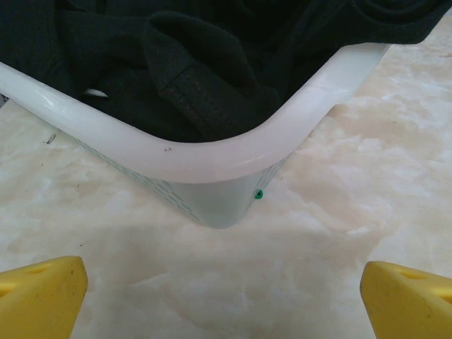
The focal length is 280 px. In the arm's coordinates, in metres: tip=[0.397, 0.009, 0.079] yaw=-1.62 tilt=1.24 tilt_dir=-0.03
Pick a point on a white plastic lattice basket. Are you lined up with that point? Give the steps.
White plastic lattice basket: at (212, 152)
Going straight down, the gripper lands at: (229, 330)
Offset right in the image ≈ -0.002 m
Offset up in the image ≈ 0.025 m
Image right, in the arm's axes = (cos(yaw), sin(yaw)) = (cos(-1.62), sin(-1.62)) = (-0.049, -0.999)
Image up, in the arm's axes = (-sin(yaw), cos(yaw)) = (0.999, -0.049)
Move = offset right × image right + offset up × image up = -0.002 × (-0.049, -0.999) + 0.025 × (0.999, -0.049) = (0.025, 0.001) m
New position = tip + move = (0.397, 0.009) + (0.025, 0.001) = (0.422, 0.010) m
Distance to move = √(0.025² + 0.001²) = 0.025 m
Lined up (within 0.02 m)? 0.025 ≥ 0.02, so no
